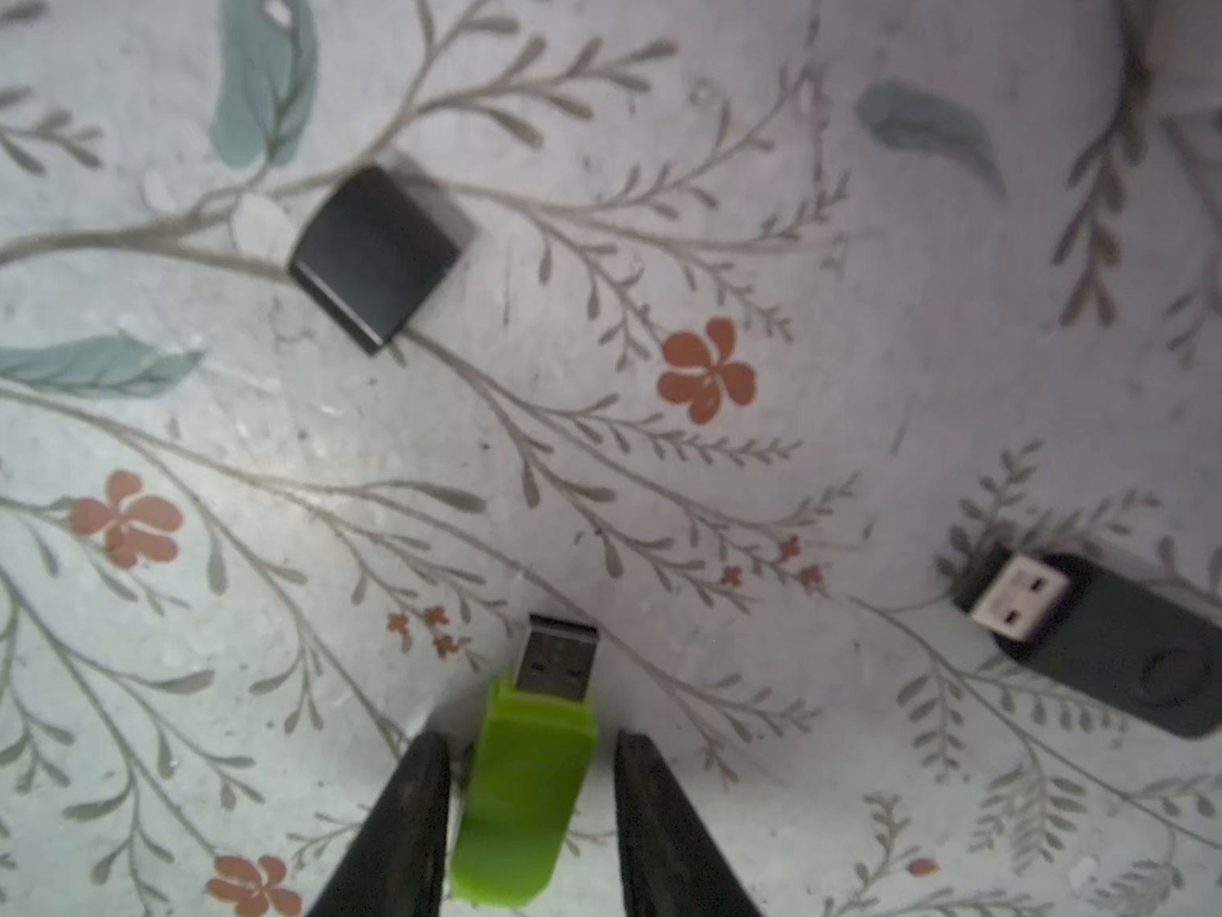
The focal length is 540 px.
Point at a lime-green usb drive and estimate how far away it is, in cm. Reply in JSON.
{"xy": [523, 792], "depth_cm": 8.9}
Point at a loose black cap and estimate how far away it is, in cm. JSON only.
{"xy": [375, 255], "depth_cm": 6.5}
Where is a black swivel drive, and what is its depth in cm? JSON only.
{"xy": [1115, 640], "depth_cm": 8.6}
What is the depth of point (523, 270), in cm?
7.2
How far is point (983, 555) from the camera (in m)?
0.088
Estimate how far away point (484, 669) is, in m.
0.092
